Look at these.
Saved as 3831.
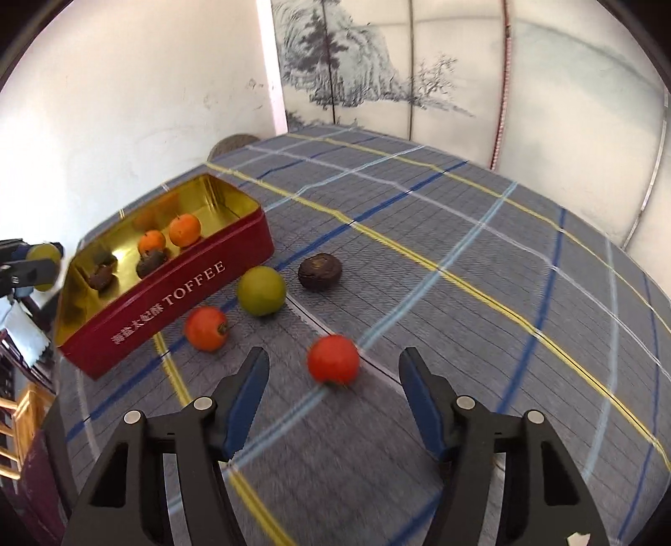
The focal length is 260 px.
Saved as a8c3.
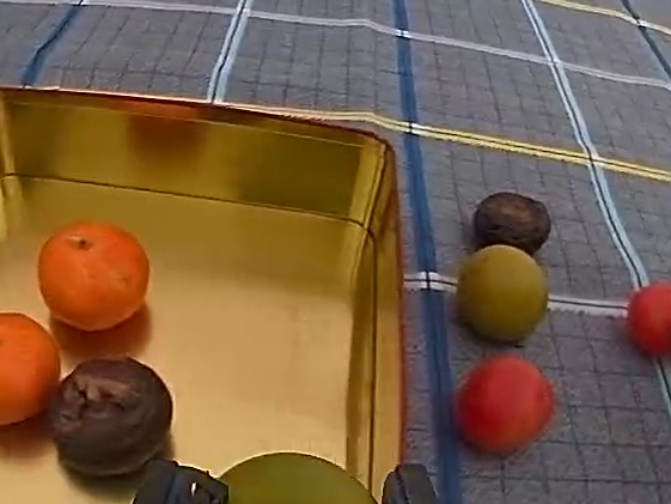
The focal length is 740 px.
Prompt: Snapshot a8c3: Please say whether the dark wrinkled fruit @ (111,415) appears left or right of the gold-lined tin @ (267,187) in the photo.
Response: left

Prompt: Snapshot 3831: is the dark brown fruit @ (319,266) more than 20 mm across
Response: yes

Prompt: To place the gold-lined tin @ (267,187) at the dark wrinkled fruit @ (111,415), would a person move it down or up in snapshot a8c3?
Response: down

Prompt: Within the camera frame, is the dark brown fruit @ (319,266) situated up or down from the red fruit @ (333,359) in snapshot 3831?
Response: up

